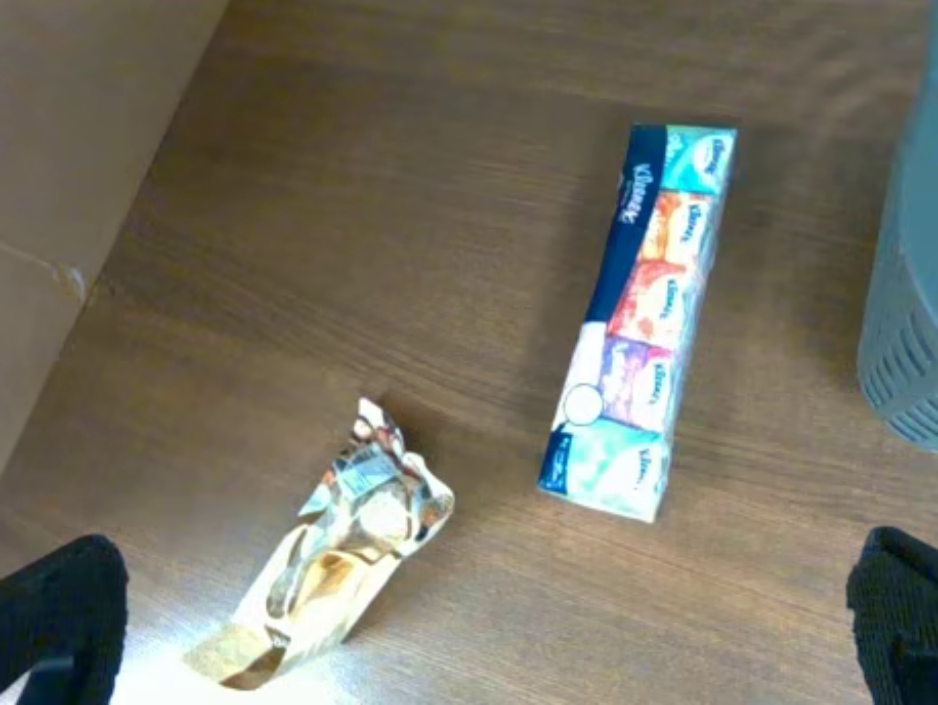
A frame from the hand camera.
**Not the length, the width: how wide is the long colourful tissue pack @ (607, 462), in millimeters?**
67 millimeters

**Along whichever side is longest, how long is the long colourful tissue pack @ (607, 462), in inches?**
10.4 inches

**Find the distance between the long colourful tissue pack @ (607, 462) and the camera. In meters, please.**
0.407 meters

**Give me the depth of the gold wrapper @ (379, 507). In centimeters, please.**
44.3 centimeters

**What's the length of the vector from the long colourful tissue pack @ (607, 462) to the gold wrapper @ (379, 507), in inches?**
6.1 inches

